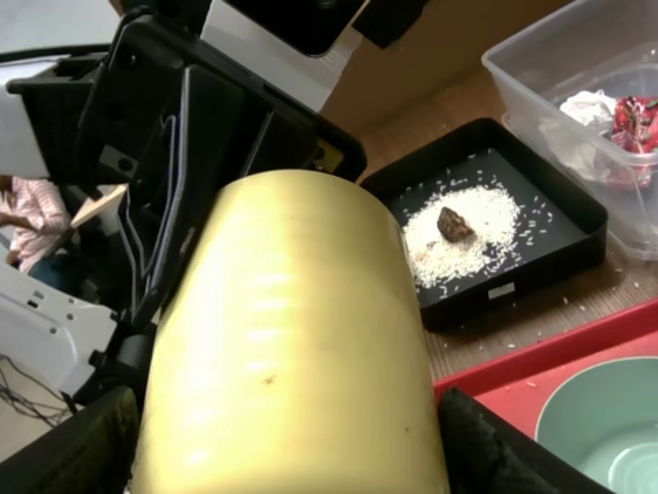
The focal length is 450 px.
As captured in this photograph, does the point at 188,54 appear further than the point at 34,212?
No

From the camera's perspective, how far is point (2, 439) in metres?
2.103

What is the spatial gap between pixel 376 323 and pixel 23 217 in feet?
8.162

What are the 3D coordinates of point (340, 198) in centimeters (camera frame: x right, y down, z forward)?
(0.3, -1.1, 10.5)

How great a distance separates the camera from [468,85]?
2.452 ft

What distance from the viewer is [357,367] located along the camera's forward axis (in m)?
0.079

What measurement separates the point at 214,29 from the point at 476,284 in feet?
1.020

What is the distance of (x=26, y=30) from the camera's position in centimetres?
211.5

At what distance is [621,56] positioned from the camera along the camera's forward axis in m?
0.562

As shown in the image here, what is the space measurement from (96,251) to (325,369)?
265.9cm

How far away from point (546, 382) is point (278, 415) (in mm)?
326

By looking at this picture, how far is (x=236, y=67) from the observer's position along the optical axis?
0.146 meters

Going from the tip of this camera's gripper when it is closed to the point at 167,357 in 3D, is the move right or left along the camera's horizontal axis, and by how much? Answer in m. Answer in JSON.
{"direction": "left", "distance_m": 0.023}

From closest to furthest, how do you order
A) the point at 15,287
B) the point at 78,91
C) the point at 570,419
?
1. the point at 78,91
2. the point at 570,419
3. the point at 15,287

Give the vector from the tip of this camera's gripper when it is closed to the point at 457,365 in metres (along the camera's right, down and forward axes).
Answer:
(0.117, 0.066, 0.293)

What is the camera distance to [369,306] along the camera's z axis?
0.089 m

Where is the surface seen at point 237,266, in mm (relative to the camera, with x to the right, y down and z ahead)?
(-19, 4, 92)

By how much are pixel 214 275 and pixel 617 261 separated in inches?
15.50

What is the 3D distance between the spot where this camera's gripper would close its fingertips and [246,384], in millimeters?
24

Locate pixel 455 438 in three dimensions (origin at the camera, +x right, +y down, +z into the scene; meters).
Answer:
(0.024, 0.036, 0.087)

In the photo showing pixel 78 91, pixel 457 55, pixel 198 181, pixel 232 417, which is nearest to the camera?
pixel 232 417

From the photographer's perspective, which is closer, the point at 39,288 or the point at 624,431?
the point at 624,431

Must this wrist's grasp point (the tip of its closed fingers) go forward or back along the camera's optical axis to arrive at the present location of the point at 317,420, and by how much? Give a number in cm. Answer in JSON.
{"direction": "back", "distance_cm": 2.4}

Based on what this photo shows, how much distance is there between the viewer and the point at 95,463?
0.236 feet

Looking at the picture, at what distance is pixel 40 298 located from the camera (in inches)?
13.12

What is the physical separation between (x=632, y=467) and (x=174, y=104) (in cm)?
32.0

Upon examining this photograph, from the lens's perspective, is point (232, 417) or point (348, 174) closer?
point (232, 417)
